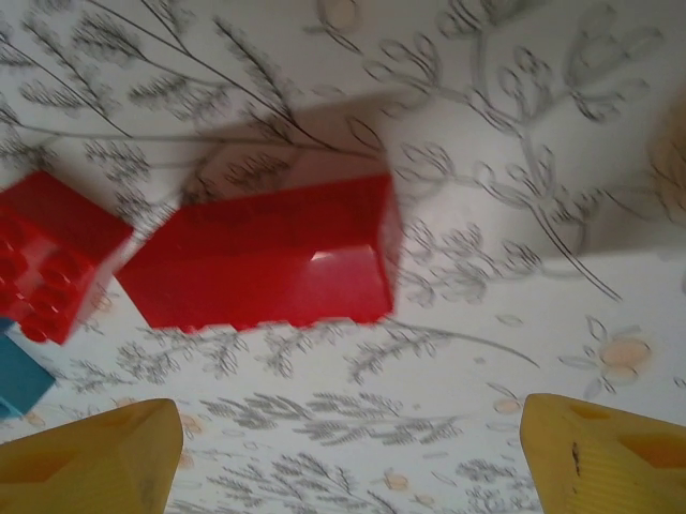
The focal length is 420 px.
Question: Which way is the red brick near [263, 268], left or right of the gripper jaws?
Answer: Left

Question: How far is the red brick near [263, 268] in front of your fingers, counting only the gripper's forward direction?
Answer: 0.4 inches

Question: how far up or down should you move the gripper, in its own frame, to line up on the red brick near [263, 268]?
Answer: Up by 1.3 inches

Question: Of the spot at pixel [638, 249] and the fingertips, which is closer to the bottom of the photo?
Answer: The fingertips

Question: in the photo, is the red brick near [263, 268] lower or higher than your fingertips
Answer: Higher

